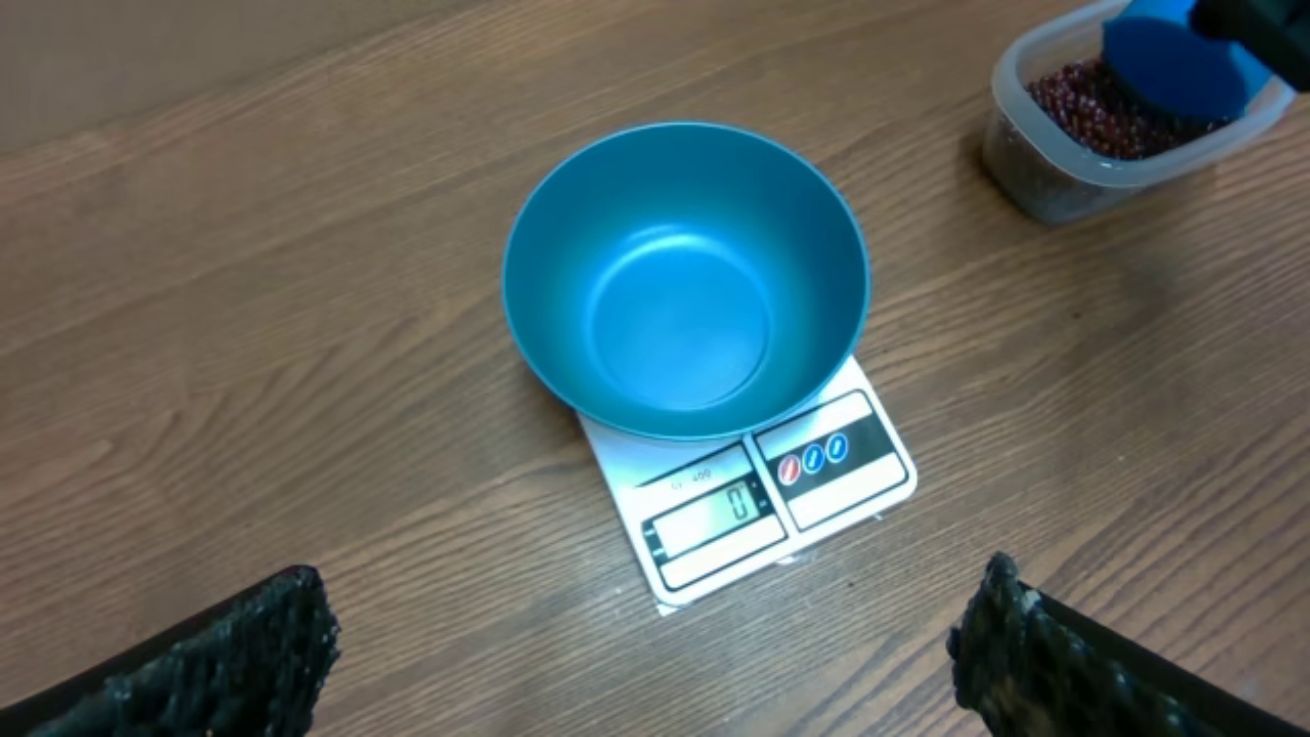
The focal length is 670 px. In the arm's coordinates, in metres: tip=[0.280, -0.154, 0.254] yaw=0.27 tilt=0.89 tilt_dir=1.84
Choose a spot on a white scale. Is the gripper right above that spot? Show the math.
White scale: pixel (729, 502)
Where the gripper would land: (656, 657)
Error right in the image ≈ 0.037 m
Error up in the image ≈ 0.074 m
Image right, in the arm's axes = (cos(yaw), sin(yaw)) = (cos(0.27), sin(0.27)) = (0.964, 0.267)
Image up, in the arm's axes = (-sin(yaw), cos(yaw)) = (-0.267, 0.964)
Move = error right × image right + error up × image up = 0.037 × (0.964, 0.267) + 0.074 × (-0.267, 0.964) = (0.016, 0.081) m
Target = tip + move = (0.280, -0.154) + (0.016, 0.081) = (0.296, -0.073) m
Distance to move = √(0.016² + 0.081²) = 0.083 m
Lined up (within 0.02 m)? 0.083 ≥ 0.02, so no
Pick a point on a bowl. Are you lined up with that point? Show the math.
Bowl: pixel (684, 283)
Where the gripper would land: (656, 657)
Error right in the image ≈ 0.014 m
Error up in the image ≈ 0.191 m
Image right, in the arm's axes = (cos(yaw), sin(yaw)) = (cos(0.27), sin(0.27)) = (0.964, 0.267)
Image up, in the arm's axes = (-sin(yaw), cos(yaw)) = (-0.267, 0.964)
Move = error right × image right + error up × image up = 0.014 × (0.964, 0.267) + 0.191 × (-0.267, 0.964) = (-0.038, 0.188) m
Target = tip + move = (0.280, -0.154) + (-0.038, 0.188) = (0.242, 0.034) m
Distance to move = √((-0.038)² + 0.188²) = 0.192 m
Lined up (within 0.02 m)? 0.192 ≥ 0.02, so no
